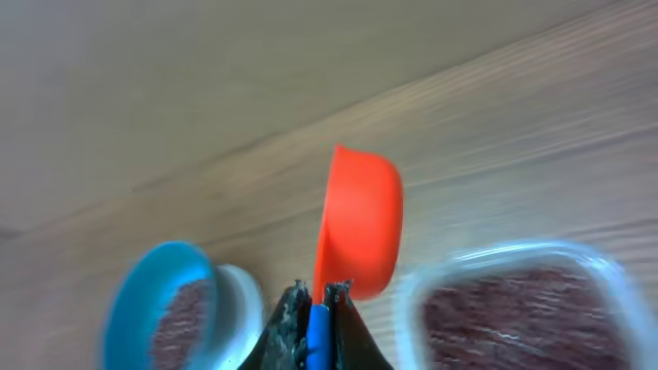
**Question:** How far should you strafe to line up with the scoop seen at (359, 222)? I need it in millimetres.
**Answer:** 11 mm right

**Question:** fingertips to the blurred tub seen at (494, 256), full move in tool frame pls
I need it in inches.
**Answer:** 5.2 in right, 3.5 in down, 5.7 in forward

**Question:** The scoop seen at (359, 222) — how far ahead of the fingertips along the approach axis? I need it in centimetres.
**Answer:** 2.6 cm

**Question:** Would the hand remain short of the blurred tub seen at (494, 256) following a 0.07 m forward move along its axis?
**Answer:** Yes

